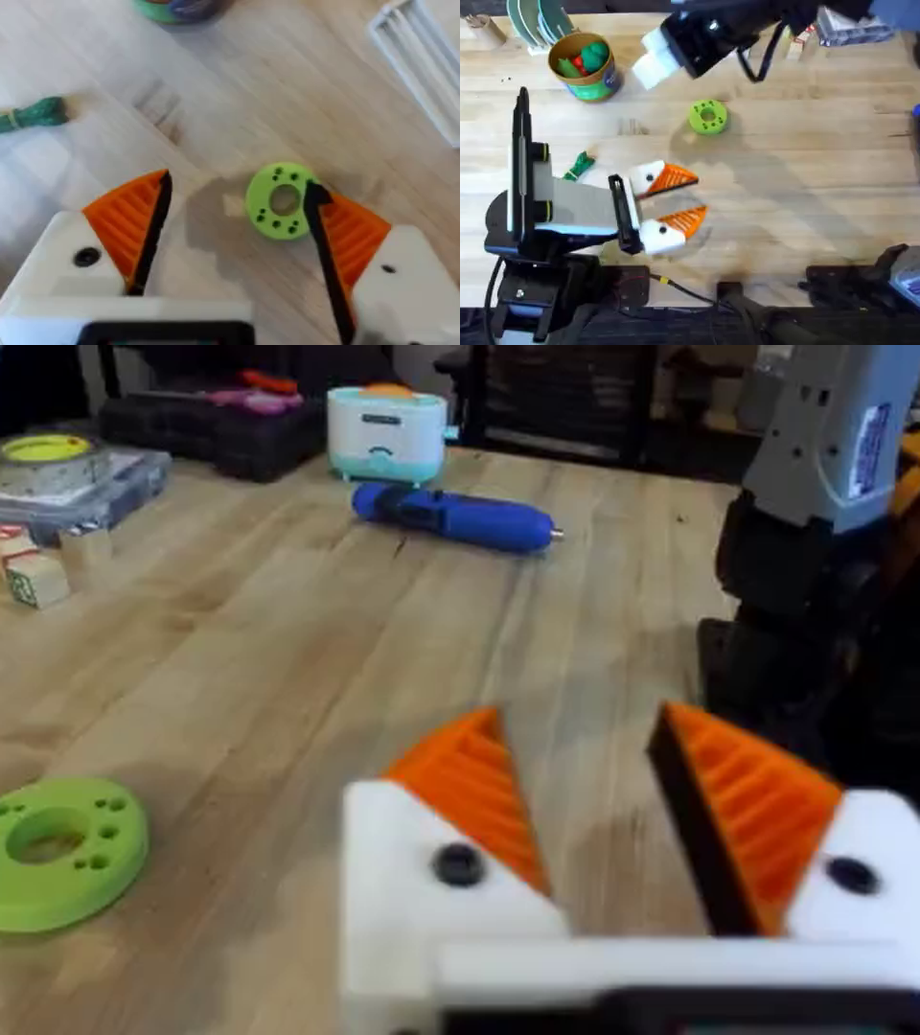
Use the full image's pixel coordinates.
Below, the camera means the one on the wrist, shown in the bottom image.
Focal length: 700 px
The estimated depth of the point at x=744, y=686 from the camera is 47.6cm.
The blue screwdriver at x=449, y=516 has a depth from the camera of 67.6cm.
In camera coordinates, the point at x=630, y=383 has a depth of 174.5cm.
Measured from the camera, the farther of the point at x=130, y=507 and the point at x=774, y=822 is the point at x=130, y=507.
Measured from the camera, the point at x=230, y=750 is 41.9cm away.
